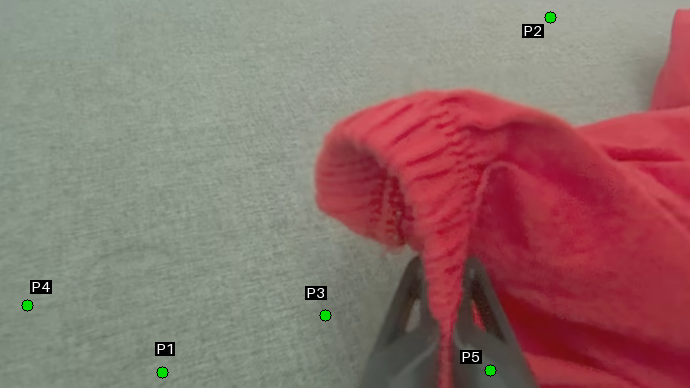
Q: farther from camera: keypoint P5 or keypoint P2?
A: keypoint P2
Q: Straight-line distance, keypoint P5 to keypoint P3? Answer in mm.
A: 75
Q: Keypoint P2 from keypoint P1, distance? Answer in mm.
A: 300
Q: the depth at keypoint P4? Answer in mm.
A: 140
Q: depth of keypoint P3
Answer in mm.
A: 139
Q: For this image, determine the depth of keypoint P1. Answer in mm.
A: 126
